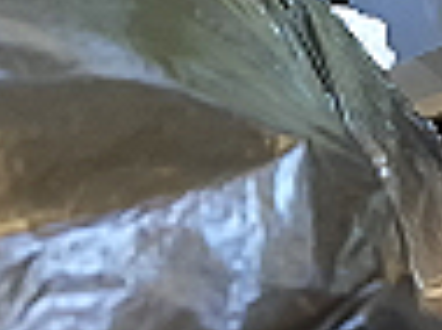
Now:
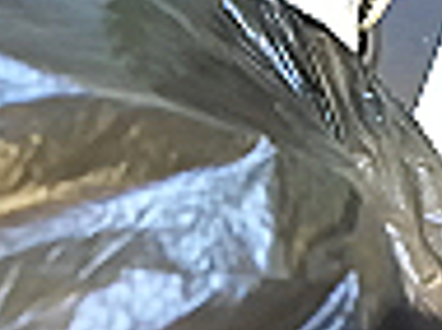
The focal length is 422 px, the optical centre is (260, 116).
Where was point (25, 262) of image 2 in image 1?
out of view
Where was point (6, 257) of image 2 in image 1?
out of view
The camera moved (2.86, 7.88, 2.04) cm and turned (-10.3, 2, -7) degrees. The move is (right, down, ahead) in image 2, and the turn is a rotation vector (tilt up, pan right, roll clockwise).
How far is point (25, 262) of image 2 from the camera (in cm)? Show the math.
Same point in image 1: out of view, so can't triangulate
Depth: about 8.7 cm
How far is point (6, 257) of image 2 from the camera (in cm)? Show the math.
Same point in image 1: out of view, so can't triangulate
Depth: about 8.5 cm
